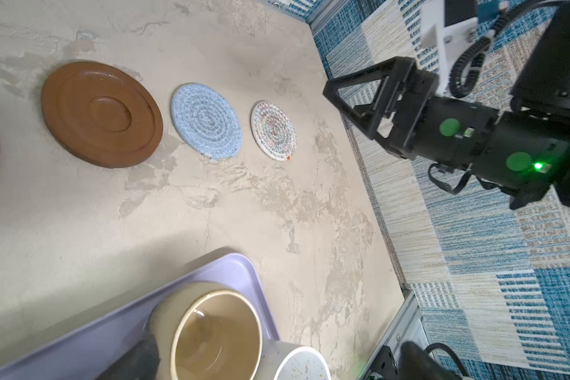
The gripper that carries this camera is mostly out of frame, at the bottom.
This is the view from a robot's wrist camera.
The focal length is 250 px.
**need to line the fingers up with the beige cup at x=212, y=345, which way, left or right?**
Easy: left.

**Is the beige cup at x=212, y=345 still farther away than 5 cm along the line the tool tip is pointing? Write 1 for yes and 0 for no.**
1

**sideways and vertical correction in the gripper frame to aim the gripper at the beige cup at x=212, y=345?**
It's 6.7 cm to the left and 15.0 cm down in the gripper's frame.

